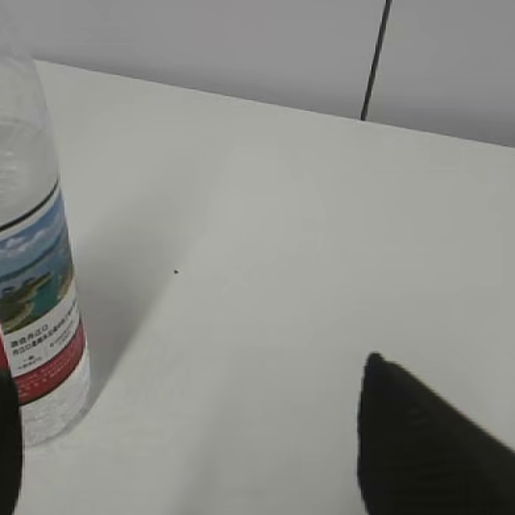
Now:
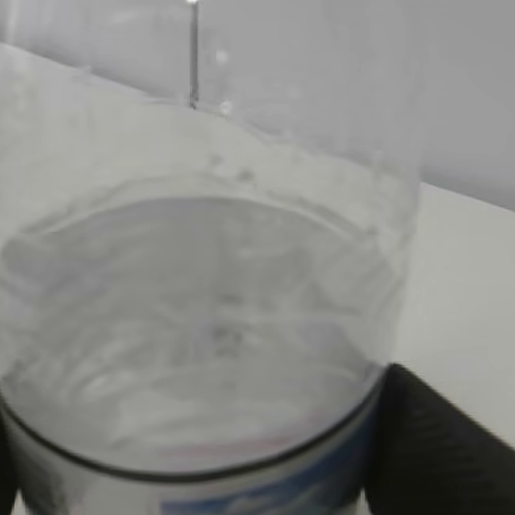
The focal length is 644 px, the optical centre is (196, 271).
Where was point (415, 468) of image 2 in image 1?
on the gripper
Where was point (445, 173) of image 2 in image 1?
[146, 67]
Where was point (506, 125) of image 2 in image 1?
[177, 27]
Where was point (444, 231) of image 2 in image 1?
[149, 110]
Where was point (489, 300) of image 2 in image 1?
[180, 151]
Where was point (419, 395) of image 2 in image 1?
on the gripper
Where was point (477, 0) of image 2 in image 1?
out of view
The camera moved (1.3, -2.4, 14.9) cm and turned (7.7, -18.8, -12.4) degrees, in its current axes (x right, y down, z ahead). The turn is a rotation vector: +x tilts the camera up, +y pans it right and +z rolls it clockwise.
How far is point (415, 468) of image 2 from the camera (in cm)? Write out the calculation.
In image 1: it moves with the camera, so can't triangulate
Estimated depth ≈ 9.6 cm
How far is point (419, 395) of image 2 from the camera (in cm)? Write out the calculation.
In image 1: it moves with the camera, so can't triangulate
Estimated depth ≈ 10.3 cm
